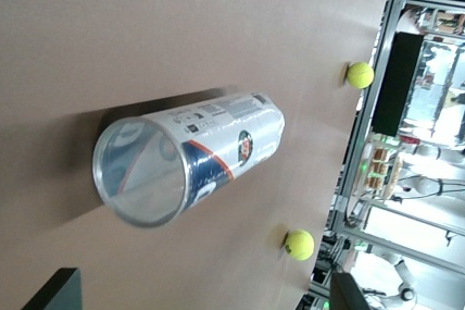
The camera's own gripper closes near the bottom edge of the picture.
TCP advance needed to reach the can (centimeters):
13.6
